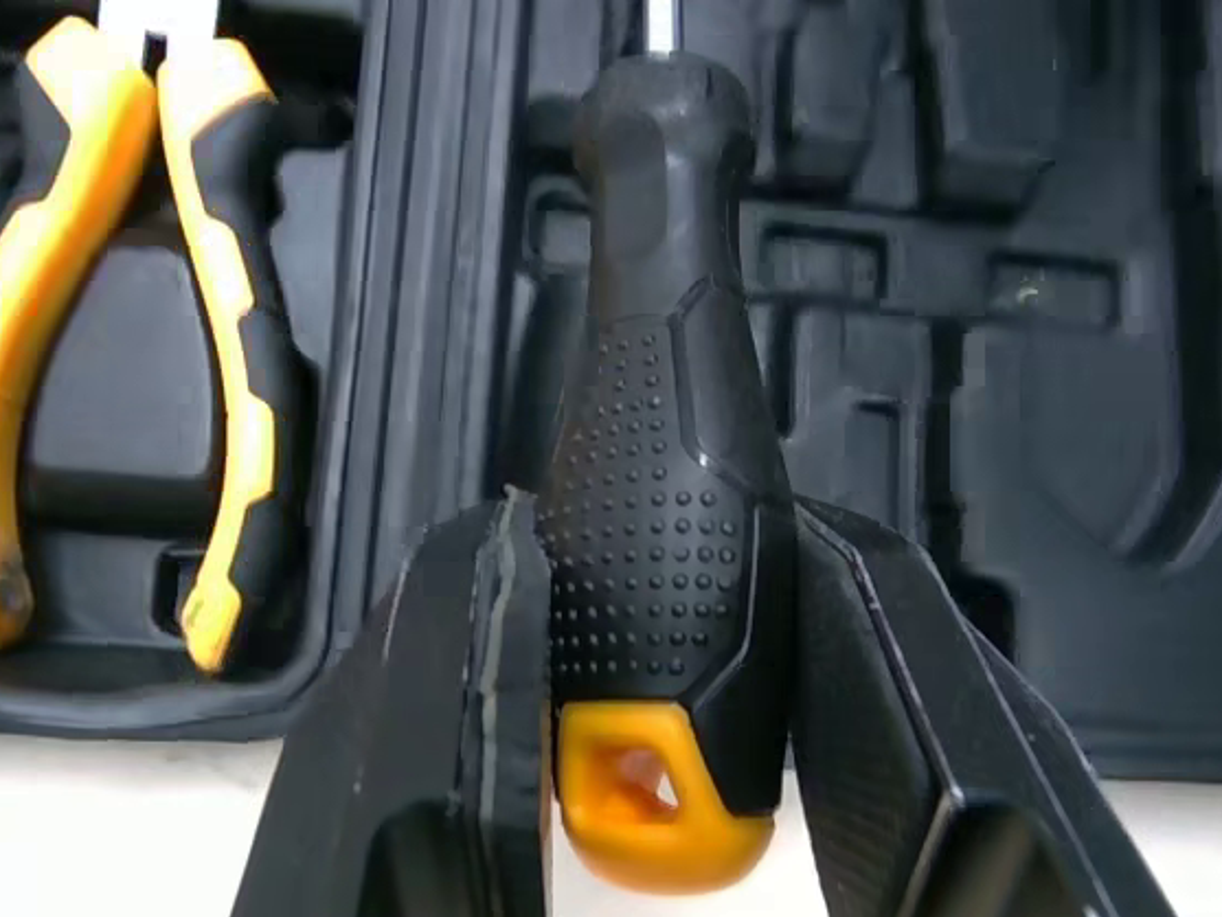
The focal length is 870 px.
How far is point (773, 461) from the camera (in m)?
0.083
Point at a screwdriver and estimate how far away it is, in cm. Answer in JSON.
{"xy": [665, 442], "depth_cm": 8.1}
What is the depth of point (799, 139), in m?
0.155
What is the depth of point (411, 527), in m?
0.125
